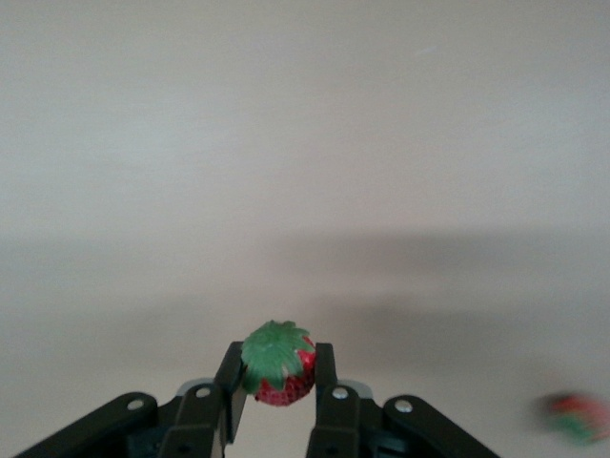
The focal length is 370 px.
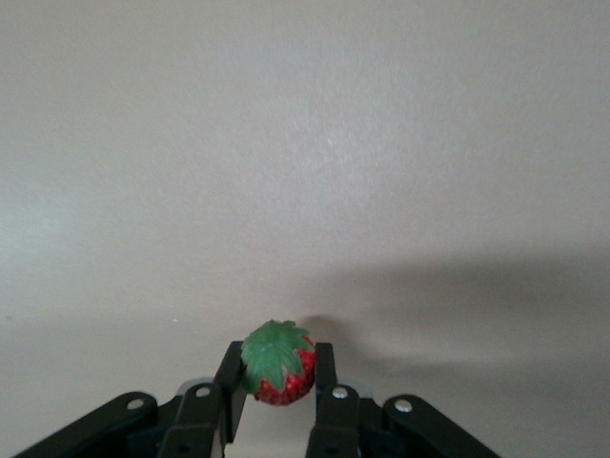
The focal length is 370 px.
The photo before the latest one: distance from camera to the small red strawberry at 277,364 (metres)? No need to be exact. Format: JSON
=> {"estimate_m": 0.13}
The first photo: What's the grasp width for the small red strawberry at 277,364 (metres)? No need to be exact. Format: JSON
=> {"estimate_m": 0.03}
